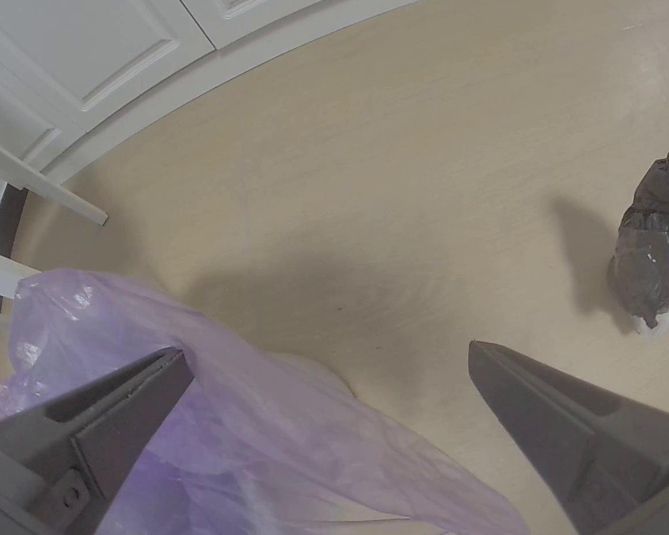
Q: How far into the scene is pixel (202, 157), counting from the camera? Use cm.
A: 49.8 centimetres or so.
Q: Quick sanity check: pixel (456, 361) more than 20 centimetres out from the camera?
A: Yes
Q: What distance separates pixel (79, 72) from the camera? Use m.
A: Its depth is about 0.397 metres.
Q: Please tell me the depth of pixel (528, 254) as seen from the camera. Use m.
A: 0.299 metres or so.
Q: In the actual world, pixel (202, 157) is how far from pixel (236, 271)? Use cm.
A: Looks like 24.9 centimetres.
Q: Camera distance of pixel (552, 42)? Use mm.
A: I'd estimate 338 millimetres.
